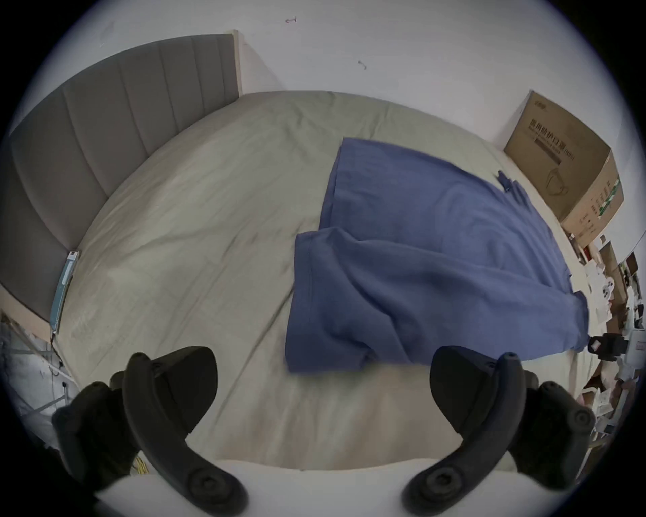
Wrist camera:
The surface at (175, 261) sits 17.0 cm from the camera.
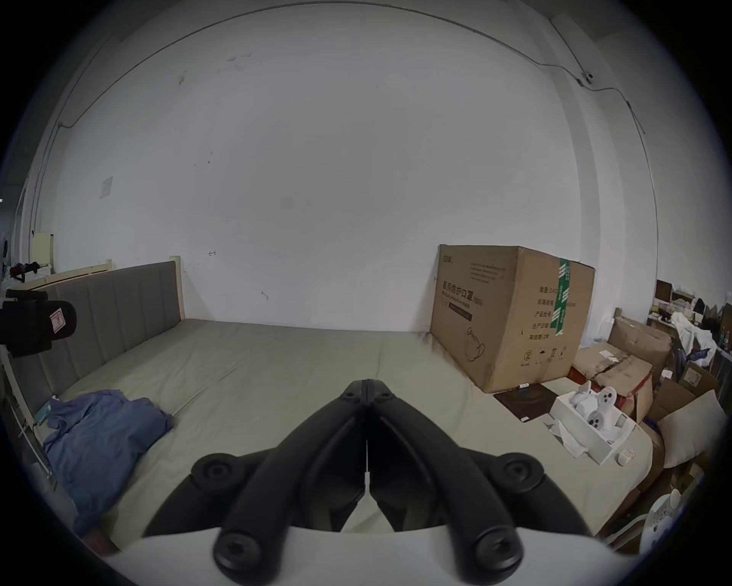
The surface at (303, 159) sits 94.3 cm from the camera.
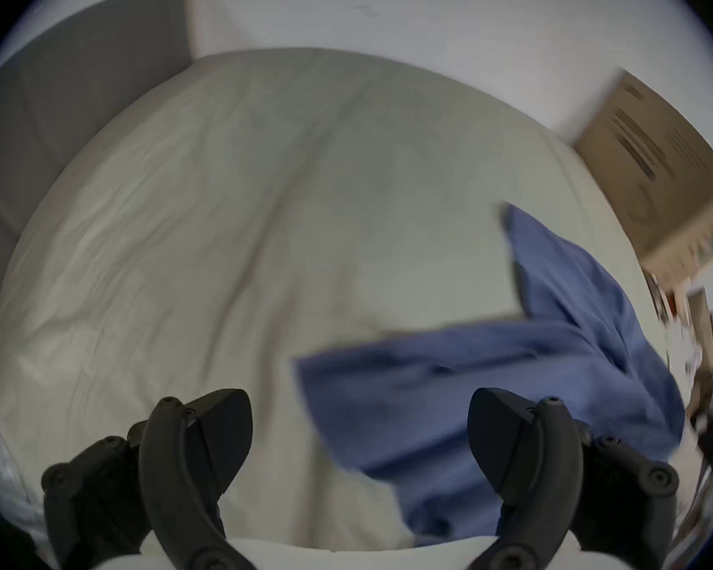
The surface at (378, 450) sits 12.6 cm from the camera.
